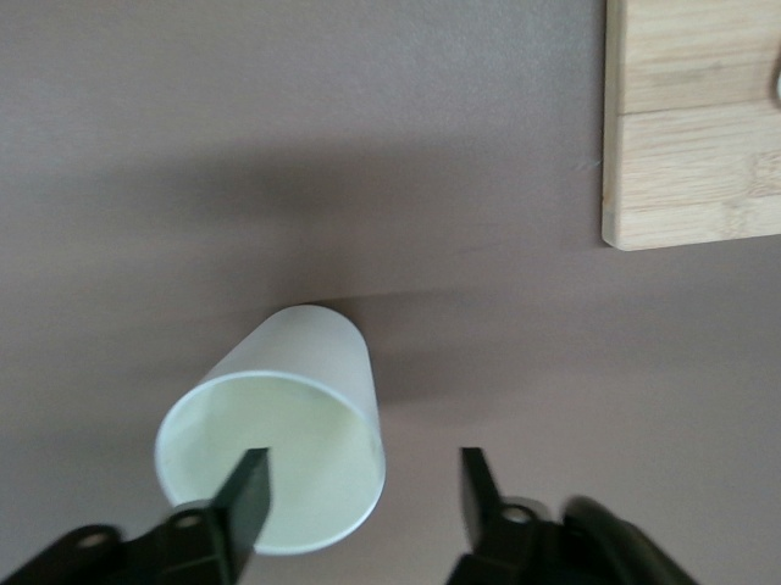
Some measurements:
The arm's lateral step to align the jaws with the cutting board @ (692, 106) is 5 inches right.
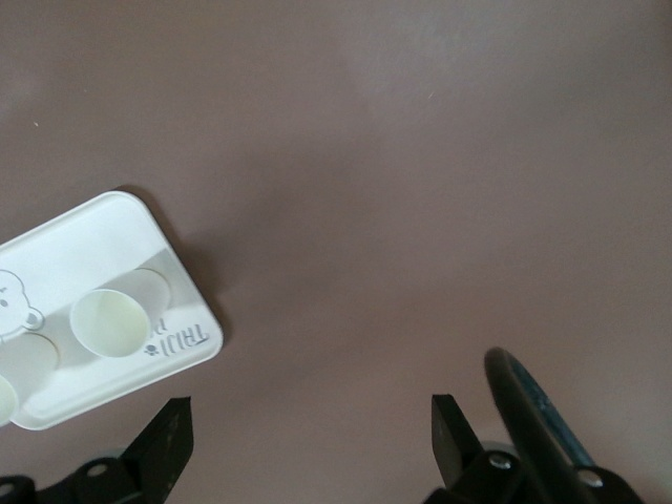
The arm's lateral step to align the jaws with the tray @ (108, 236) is 9 inches left.
